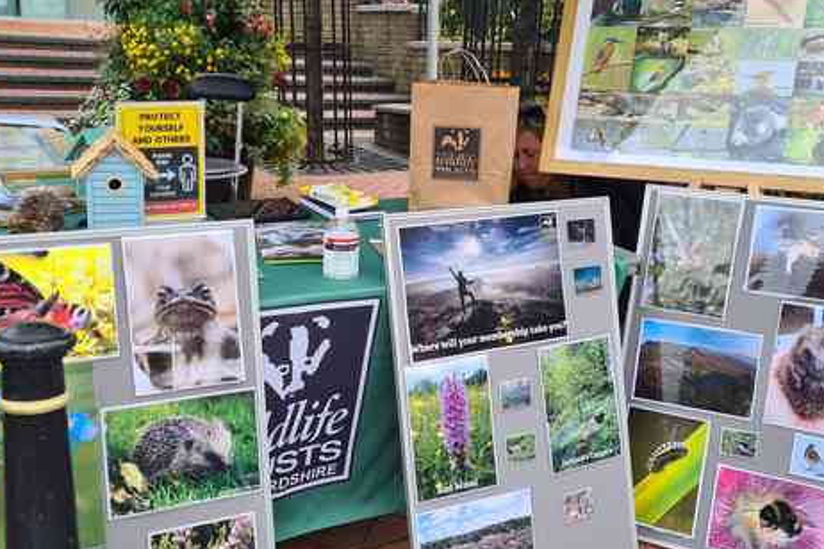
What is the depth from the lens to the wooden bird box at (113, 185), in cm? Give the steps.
Edges: (113, 128), (113, 228)
True span parallel to the image plane ≈ 26.4 cm
Span in pixels = 228 − 128 = 100 px
Focal length ≈ 940 px
Depth = focal length × true span ÷ span in pixels = 940 × 26.4 ÷ 100 = 248.2 cm
